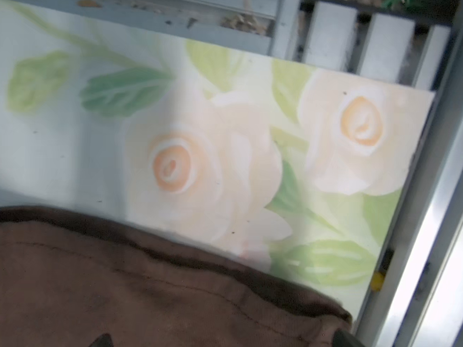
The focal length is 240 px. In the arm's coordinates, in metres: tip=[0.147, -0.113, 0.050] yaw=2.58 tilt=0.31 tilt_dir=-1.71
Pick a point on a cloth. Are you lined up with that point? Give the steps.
Cloth: pixel (220, 334)
Spot straight below the gripper: (224, 291)
Gap right in the image ≈ -0.003 m
Gap up in the image ≈ -0.028 m
Image right, in the arm's axes = (cos(yaw), sin(yaw)) = (cos(2.58), sin(2.58)) = (-0.846, 0.533)
Image up, in the arm's axes = (-sin(yaw), cos(yaw)) = (-0.533, -0.846)
Move = gap right × image right + gap up × image up = -0.003 × (-0.846, 0.533) + (-0.028) × (-0.533, -0.846) = (0.017, 0.022) m
Target = tip + move = (0.147, -0.113) + (0.017, 0.022) = (0.164, -0.091) m
Distance to move = √(0.017² + 0.022²) = 0.028 m
Lined up (within 0.02 m)? 0.028 ≥ 0.02, so no
